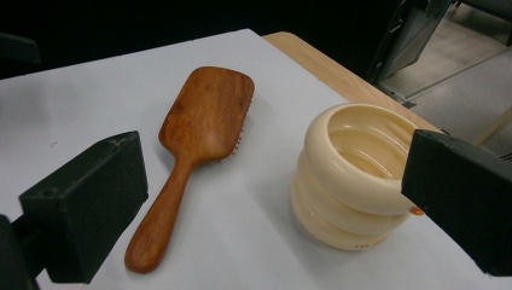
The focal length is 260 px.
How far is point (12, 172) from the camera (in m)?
0.262
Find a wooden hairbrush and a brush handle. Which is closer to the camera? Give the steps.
Wooden hairbrush: at (203, 123), depth ≈ 27.3 cm
Brush handle: at (146, 249), depth ≈ 20.9 cm
Depths: 20.9 < 27.3
Answer: brush handle
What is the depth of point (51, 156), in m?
0.279
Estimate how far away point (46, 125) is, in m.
0.307
